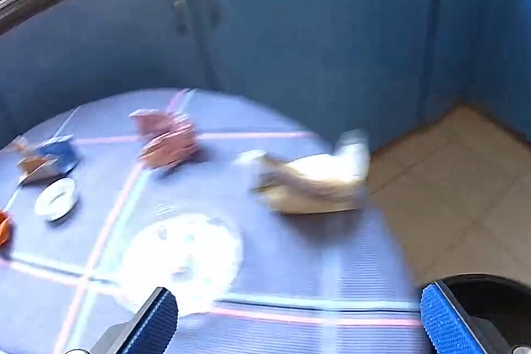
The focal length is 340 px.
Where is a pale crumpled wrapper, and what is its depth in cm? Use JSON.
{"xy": [316, 181], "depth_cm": 21.0}
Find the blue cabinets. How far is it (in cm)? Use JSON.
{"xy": [327, 30], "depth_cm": 70.8}
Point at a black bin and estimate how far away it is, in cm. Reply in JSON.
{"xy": [520, 317], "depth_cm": 25.4}
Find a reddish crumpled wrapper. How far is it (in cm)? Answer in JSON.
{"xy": [168, 140], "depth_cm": 27.0}
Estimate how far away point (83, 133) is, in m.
0.33
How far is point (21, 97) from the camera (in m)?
0.40
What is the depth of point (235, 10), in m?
0.56
